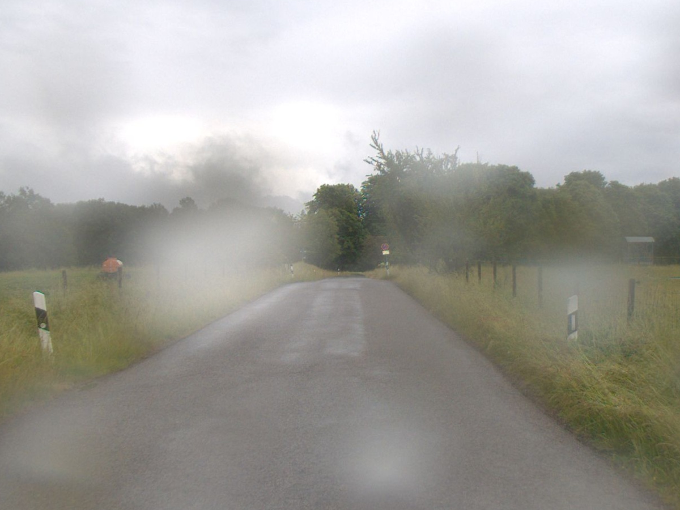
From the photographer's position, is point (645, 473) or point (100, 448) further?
point (100, 448)

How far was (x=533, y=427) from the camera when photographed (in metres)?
7.95

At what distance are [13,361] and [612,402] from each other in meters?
5.86

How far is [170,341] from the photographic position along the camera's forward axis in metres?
16.2

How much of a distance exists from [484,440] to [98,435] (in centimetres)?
331

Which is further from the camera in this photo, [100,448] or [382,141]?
[382,141]

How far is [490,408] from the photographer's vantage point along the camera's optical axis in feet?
29.5

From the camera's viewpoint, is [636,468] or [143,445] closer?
[636,468]

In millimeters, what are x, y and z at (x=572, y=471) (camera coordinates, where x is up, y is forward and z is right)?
(-1477, 6511, 1666)

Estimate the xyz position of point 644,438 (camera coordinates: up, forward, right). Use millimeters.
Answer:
(-1366, 7065, 2373)

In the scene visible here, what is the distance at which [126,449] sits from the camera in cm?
739

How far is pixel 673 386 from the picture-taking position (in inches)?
311

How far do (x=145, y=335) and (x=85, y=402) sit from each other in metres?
4.96

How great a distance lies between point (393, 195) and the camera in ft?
180

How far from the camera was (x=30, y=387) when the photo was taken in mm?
9831

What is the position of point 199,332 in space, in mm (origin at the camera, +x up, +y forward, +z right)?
(-1454, 18076, -2741)

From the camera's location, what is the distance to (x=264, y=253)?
58.9m

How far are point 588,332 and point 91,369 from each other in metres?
6.37

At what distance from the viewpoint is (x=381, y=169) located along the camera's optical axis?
55880 millimetres

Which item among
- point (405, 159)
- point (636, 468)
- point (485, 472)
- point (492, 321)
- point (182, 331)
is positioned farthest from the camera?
point (405, 159)

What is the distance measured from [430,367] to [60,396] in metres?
4.58

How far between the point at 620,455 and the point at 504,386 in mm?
3368

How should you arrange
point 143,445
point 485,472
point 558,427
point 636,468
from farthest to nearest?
point 558,427 > point 143,445 > point 636,468 > point 485,472
